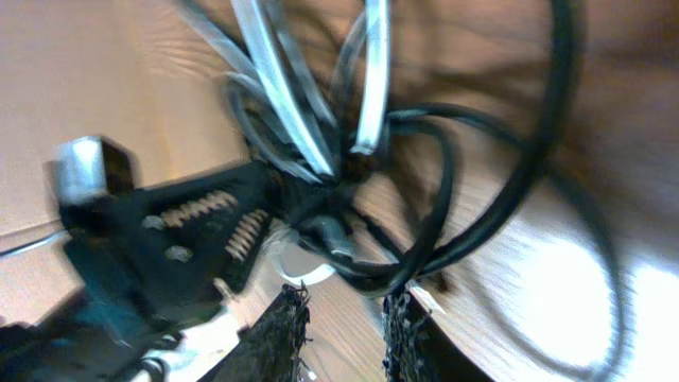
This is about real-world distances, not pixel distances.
1. How far off is the point at (x=325, y=323) from the point at (x=185, y=65)? No need to be exact. Say it as you would aloud.
Thirty-one centimetres.
2. How far off is the point at (x=194, y=254) from the point at (x=242, y=271)? No need to be exact. Say it as you would aloud.
Three centimetres.
3. How far off is the point at (x=405, y=25) from the point at (x=534, y=214)? No need to be exact. Say it as you would aloud.
Seven centimetres.
